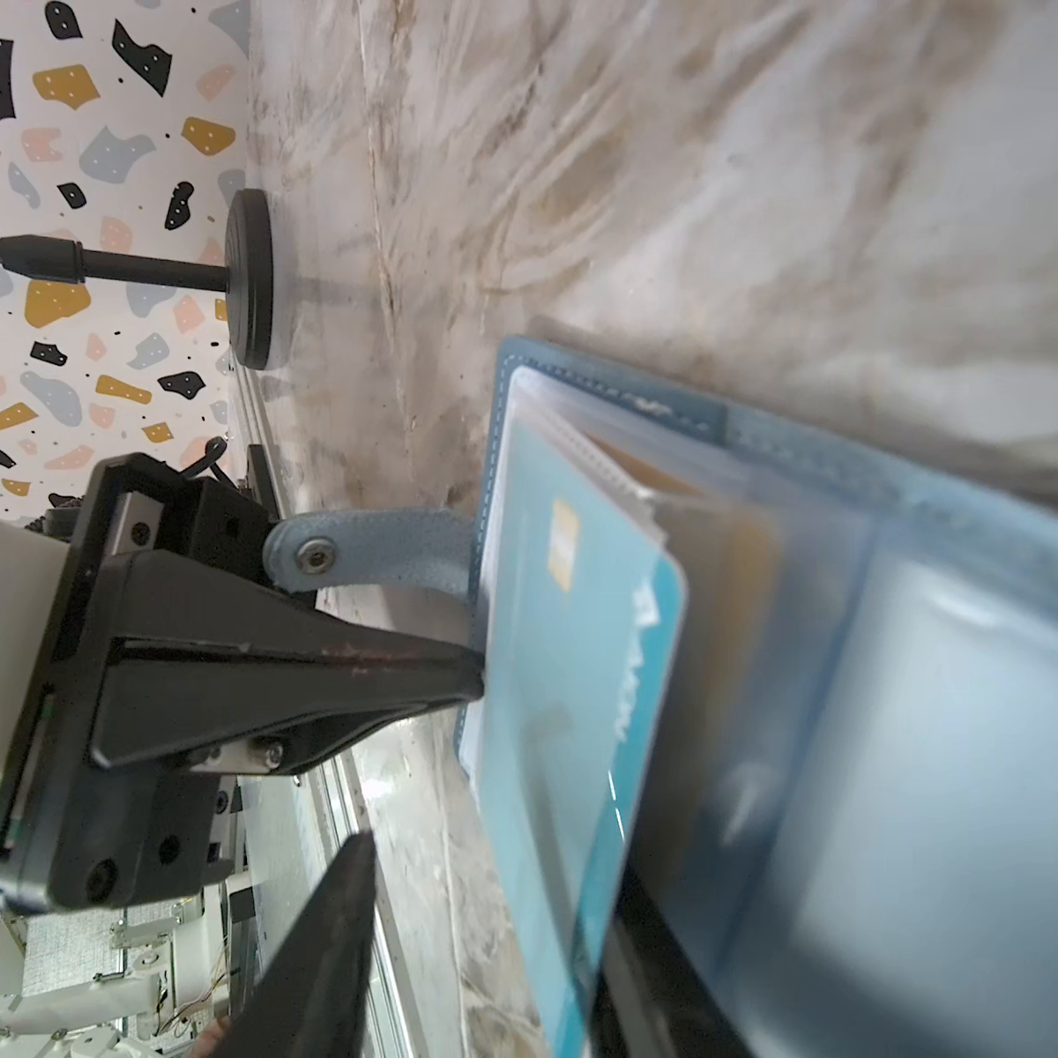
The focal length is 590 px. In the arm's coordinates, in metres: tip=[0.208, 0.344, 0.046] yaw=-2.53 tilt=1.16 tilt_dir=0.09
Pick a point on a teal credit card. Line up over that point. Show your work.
Teal credit card: pixel (586, 614)
Spot straight below the gripper: (531, 844)
Gap right in the image ≈ 0.017 m
Gap up in the image ≈ 0.038 m
Image right, in the arm's axes = (cos(yaw), sin(yaw)) = (cos(-2.53), sin(-2.53)) = (-0.819, -0.574)
Image up, in the arm's axes = (-sin(yaw), cos(yaw)) = (0.574, -0.819)
Move = gap right × image right + gap up × image up = 0.017 × (-0.819, -0.574) + 0.038 × (0.574, -0.819) = (0.008, -0.041) m
New position = tip + move = (0.208, 0.344) + (0.008, -0.041) = (0.216, 0.303) m
Length of the move = √(0.008² + (-0.041)²) = 0.042 m
Lined up before moving (within 0.02 m)? 0.042 ≥ 0.02, so no
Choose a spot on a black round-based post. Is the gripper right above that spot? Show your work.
Black round-based post: pixel (251, 222)
Spot straight below the gripper: (531, 844)
Gap right in the image ≈ -0.319 m
Gap up in the image ≈ 0.235 m
Image right, in the arm's axes = (cos(yaw), sin(yaw)) = (cos(-2.53), sin(-2.53)) = (-0.819, -0.574)
Image up, in the arm's axes = (-sin(yaw), cos(yaw)) = (0.574, -0.819)
Move = gap right × image right + gap up × image up = -0.319 × (-0.819, -0.574) + 0.235 × (0.574, -0.819) = (0.396, -0.009) m
New position = tip + move = (0.208, 0.344) + (0.396, -0.009) = (0.604, 0.335) m
Length of the move = √(0.396² + (-0.009)²) = 0.396 m
Lined up (within 0.02 m)? 0.396 ≥ 0.02, so no
